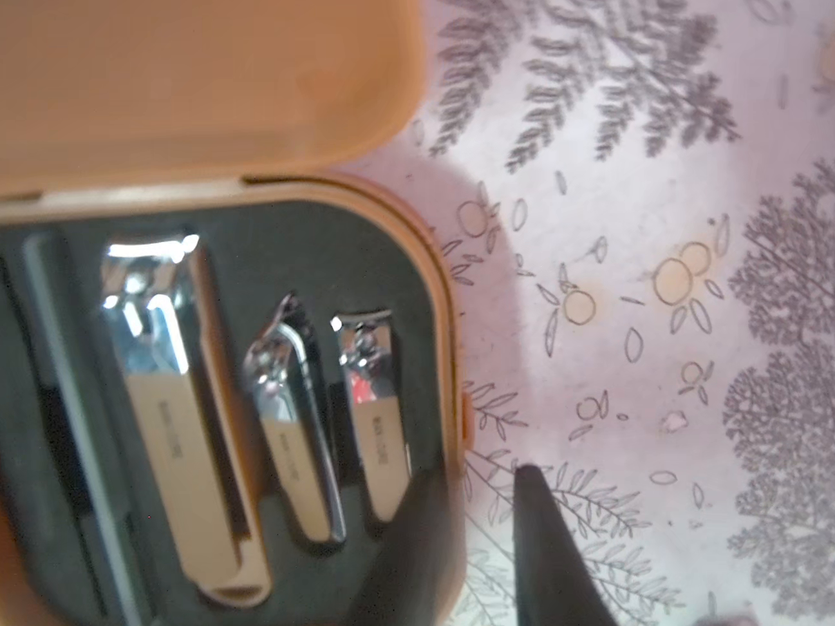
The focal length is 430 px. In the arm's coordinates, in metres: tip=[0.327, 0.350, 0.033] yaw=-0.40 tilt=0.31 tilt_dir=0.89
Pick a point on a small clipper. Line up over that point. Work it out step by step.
Small clipper: at (366, 337)
Spot straight below the gripper: (470, 454)
Error right in the image ≈ -0.024 m
Error up in the image ≈ 0.031 m
Image right, in the arm's axes = (cos(yaw), sin(yaw)) = (cos(-0.40), sin(-0.40)) = (0.921, -0.389)
Image up, in the arm's axes = (-sin(yaw), cos(yaw)) = (0.389, 0.921)
Move = error right · image right + error up · image up = -0.024 · (0.921, -0.389) + 0.031 · (0.389, 0.921) = (-0.010, 0.038) m
Goal = tip + move = (0.327, 0.350) + (-0.010, 0.038) = (0.317, 0.388) m
Length of the move = √((-0.010)² + 0.038²) = 0.039 m
Lined up before moving (within 0.02 m)? 0.039 ≥ 0.02, so no
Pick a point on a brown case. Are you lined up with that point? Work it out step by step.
Brown case: at (57, 5)
Spot straight below the gripper: (470, 454)
Error right in the image ≈ -0.079 m
Error up in the image ≈ 0.094 m
Image right, in the arm's axes = (cos(yaw), sin(yaw)) = (cos(-0.40), sin(-0.40)) = (0.921, -0.389)
Image up, in the arm's axes = (-sin(yaw), cos(yaw)) = (0.389, 0.921)
Move = error right · image right + error up · image up = -0.079 · (0.921, -0.389) + 0.094 · (0.389, 0.921) = (-0.036, 0.117) m
Goal = tip + move = (0.327, 0.350) + (-0.036, 0.117) = (0.291, 0.467) m
Length of the move = √((-0.036)² + 0.117²) = 0.122 m
Lined up (within 0.02 m)? 0.122 ≥ 0.02, so no
